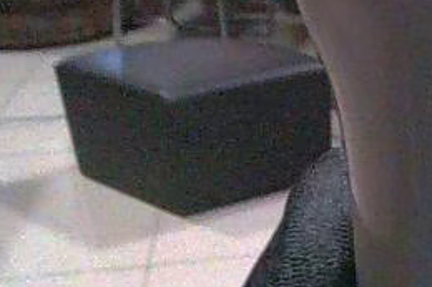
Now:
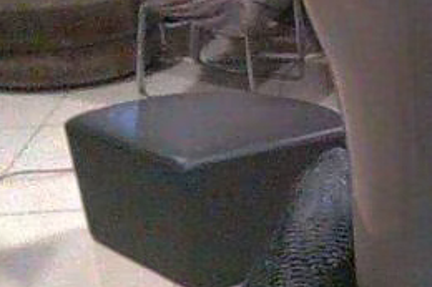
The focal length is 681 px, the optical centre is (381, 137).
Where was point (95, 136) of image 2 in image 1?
[84, 75]
